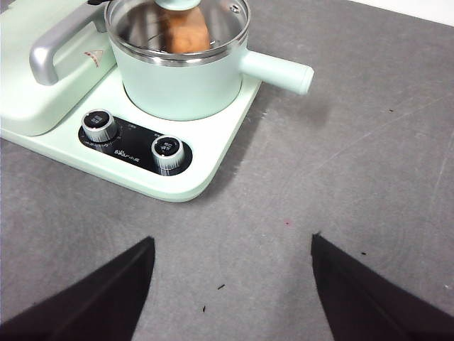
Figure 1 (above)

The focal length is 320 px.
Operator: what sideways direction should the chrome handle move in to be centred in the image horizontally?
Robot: right
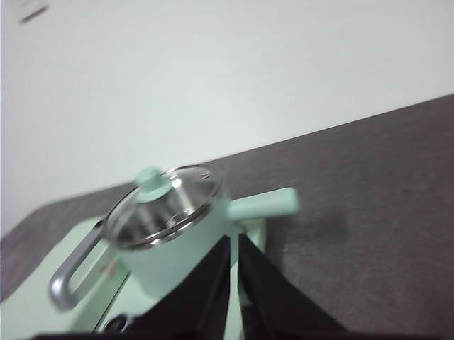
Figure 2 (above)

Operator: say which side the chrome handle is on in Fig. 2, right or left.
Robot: left
